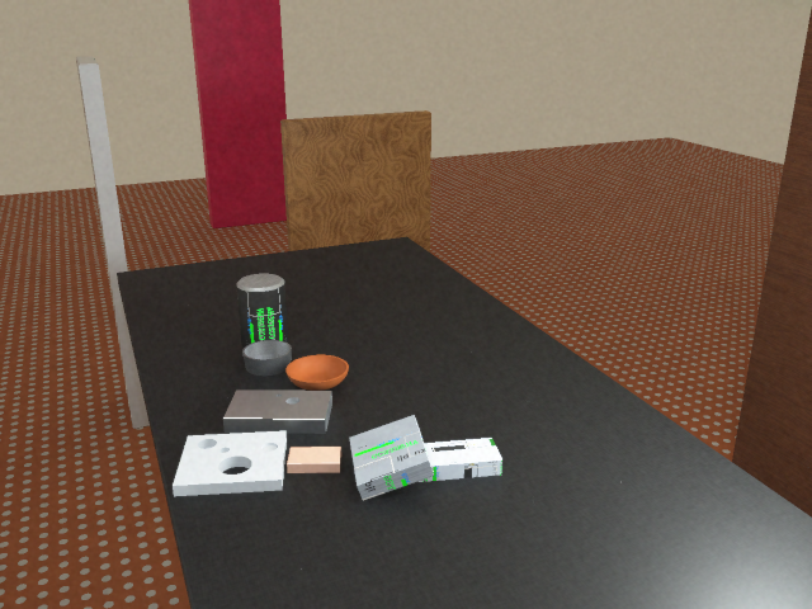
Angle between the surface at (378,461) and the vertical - 73°
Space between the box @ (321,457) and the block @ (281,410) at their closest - 0.053 metres
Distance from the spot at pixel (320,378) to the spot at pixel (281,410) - 0.131 metres
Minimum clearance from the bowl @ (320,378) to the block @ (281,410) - 0.015 metres
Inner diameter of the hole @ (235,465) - 0.039 metres
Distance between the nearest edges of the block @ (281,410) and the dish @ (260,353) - 0.081 metres
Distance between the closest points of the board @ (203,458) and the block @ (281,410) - 0.018 metres
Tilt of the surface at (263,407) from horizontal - 0°
